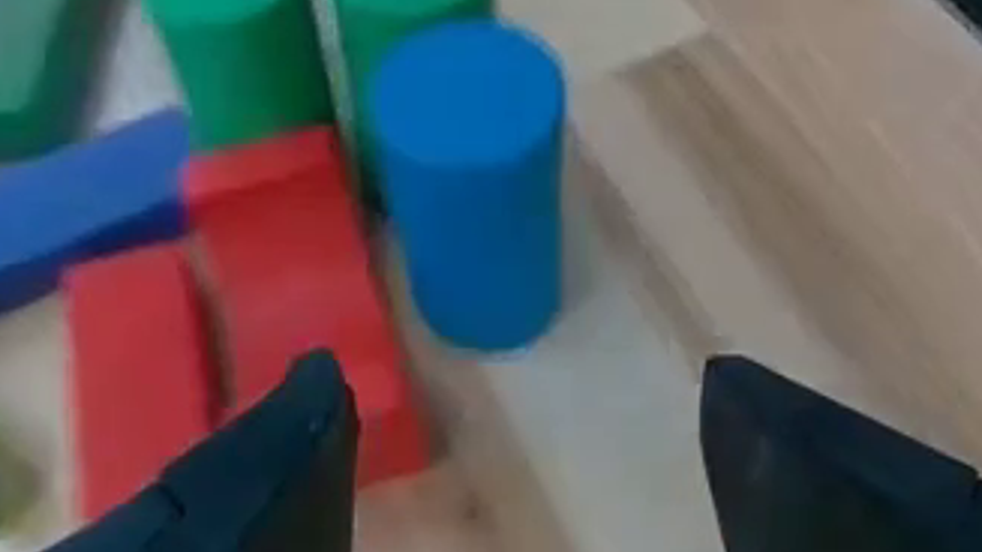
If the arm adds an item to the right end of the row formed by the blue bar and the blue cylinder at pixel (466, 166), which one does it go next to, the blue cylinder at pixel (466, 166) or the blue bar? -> The blue cylinder
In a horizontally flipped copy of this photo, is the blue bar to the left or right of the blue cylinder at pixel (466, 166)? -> Right
